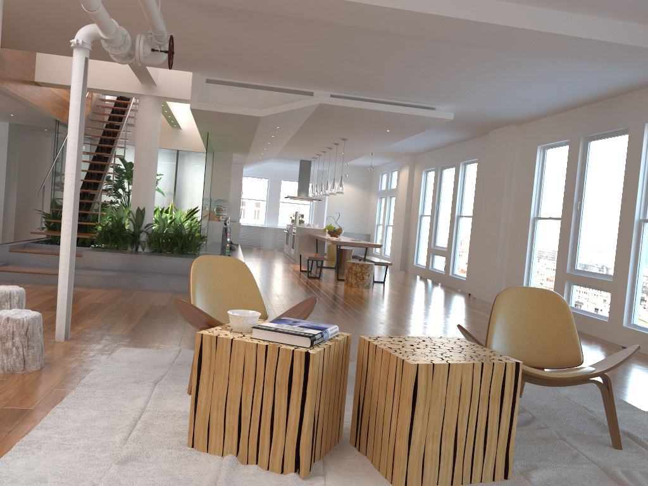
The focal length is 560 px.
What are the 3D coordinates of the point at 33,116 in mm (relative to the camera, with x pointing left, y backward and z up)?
(4877, -9412, 2128)

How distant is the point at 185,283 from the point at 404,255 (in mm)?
7212

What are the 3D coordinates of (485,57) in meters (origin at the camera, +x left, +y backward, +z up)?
(-1.53, -5.31, 1.75)

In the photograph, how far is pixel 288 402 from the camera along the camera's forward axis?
2.27 metres

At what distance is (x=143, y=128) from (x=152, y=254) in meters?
1.79

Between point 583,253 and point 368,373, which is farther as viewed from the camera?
point 583,253

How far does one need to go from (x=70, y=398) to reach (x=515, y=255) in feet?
22.1

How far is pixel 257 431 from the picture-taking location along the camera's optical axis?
7.59 feet

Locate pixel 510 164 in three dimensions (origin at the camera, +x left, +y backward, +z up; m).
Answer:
(-2.82, -8.46, 1.18)

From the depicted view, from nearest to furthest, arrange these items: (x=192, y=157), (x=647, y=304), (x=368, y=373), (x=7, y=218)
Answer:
(x=368, y=373)
(x=647, y=304)
(x=7, y=218)
(x=192, y=157)

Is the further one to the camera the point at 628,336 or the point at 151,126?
the point at 151,126

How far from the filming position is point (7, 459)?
2.20 metres

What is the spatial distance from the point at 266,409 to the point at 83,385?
1400mm

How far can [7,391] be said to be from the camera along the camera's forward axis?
296 cm

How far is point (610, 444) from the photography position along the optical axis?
9.67 ft

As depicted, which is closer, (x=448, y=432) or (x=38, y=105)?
(x=448, y=432)

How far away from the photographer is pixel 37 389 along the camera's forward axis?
303cm

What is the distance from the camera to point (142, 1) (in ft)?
12.1

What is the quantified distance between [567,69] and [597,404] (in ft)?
10.9

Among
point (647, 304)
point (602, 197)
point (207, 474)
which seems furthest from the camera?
point (602, 197)

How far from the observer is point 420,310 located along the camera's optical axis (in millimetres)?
7168

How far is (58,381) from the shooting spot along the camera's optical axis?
3197 mm

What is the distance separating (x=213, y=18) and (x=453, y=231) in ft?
22.4
